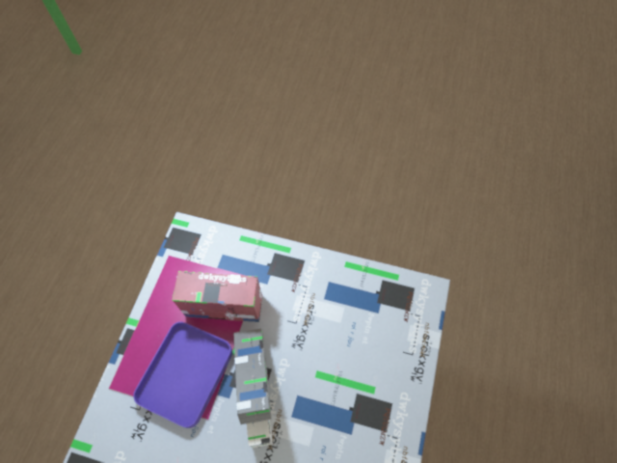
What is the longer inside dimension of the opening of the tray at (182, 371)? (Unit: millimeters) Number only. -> 196
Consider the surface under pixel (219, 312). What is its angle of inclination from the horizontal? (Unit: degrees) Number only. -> 90
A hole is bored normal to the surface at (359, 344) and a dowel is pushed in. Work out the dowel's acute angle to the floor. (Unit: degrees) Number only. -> 90
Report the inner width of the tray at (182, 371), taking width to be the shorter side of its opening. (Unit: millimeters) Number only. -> 150
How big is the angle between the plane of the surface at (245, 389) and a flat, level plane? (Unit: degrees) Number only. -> 24
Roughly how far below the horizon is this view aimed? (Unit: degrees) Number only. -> 63
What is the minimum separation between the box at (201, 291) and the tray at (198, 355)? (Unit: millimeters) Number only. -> 20
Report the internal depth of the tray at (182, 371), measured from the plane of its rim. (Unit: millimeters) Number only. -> 26
